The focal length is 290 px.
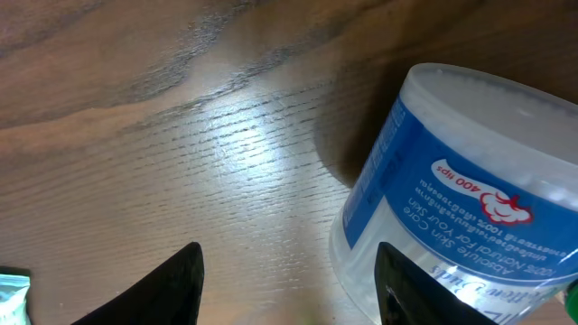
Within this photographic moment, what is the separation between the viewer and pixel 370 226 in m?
0.109

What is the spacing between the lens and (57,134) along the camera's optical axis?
145mm

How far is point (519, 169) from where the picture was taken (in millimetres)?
78

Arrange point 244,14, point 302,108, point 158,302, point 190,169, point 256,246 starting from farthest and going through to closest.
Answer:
point 256,246 > point 190,169 > point 302,108 > point 244,14 > point 158,302

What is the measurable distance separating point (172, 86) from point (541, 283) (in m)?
0.152

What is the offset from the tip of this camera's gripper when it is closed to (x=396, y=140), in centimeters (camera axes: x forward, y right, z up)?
(0.5, 3.7, 4.2)

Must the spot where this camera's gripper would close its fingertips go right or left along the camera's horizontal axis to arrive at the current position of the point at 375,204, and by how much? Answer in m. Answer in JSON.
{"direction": "right", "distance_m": 0.033}

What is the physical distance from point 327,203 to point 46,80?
15.0 cm

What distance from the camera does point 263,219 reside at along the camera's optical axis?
0.182 m

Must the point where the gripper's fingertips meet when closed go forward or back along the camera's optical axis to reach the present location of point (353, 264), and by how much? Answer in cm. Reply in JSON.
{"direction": "forward", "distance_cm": 2.2}

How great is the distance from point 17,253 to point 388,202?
254 mm

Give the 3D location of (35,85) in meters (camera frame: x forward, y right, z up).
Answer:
(0.129, -0.111, 0.034)

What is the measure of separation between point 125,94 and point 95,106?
1.7cm

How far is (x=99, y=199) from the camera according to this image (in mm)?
173

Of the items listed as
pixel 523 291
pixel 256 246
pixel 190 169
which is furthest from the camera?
pixel 256 246

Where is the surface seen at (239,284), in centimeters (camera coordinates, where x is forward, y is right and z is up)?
(23.0, -3.6, -9.7)

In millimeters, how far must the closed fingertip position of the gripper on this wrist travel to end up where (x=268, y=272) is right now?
132

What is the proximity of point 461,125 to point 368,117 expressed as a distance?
2.24 inches

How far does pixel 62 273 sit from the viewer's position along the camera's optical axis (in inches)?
8.70

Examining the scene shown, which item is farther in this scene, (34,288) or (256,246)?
(34,288)

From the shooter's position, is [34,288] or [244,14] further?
[34,288]

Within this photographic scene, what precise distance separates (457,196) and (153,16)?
0.124m

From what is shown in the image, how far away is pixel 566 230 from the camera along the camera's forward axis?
80 millimetres

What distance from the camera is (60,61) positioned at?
123 mm

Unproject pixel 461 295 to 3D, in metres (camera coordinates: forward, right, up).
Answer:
(0.095, 0.057, -0.044)

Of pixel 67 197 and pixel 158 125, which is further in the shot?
pixel 67 197

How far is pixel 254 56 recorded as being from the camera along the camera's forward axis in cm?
12.1
